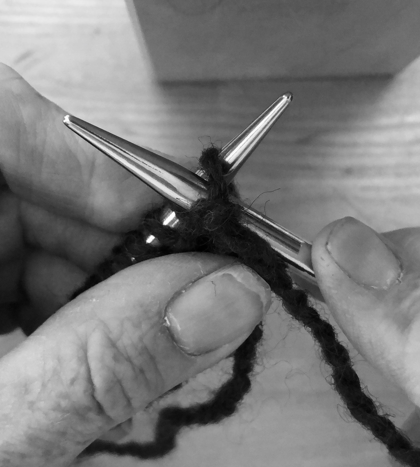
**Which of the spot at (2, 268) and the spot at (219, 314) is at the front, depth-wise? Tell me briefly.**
Closer: the spot at (219, 314)

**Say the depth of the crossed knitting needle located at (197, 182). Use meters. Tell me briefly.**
That's 0.099 m.

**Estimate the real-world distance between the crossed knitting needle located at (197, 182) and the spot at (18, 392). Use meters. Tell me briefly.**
Looks like 0.043 m.

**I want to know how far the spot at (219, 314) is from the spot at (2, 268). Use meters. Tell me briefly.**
About 0.058 m apart.

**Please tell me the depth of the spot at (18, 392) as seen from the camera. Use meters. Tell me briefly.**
Estimated at 0.093 m.

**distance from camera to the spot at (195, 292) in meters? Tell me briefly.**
The spot at (195, 292) sits about 0.101 m away.

